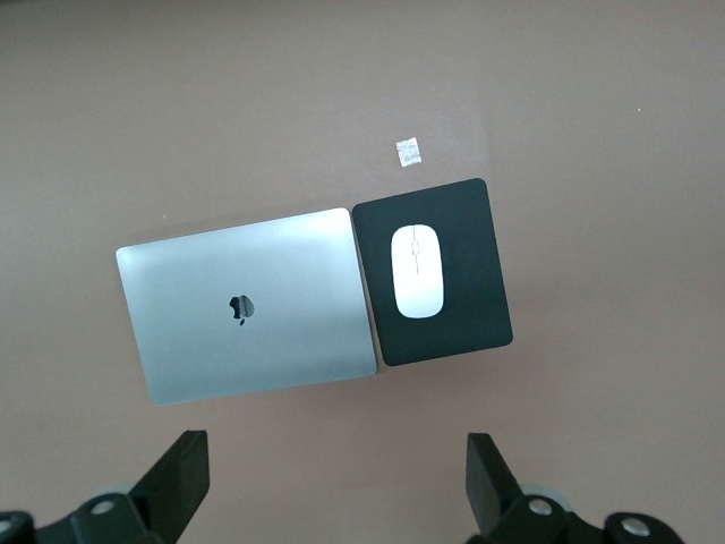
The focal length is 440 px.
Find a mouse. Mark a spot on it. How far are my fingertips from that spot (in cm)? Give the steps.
Where the fingertips would meet: at (338, 443), depth ≈ 16.4 cm
Mouse: at (414, 244), depth ≈ 53.4 cm
Ahead = object depth − fingertip depth = 53.4 − 16.4 = 37.0 cm
Right of the fingertips ≈ 6.9 cm
Down from the fingertips ≈ -10.2 cm
Distance = √(ahead² + right² + down²) = √(37.0² + 6.9² + (-10.2)²) = 39.0 cm
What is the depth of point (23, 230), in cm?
57.1
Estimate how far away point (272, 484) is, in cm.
59.5
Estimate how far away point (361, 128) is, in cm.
52.2
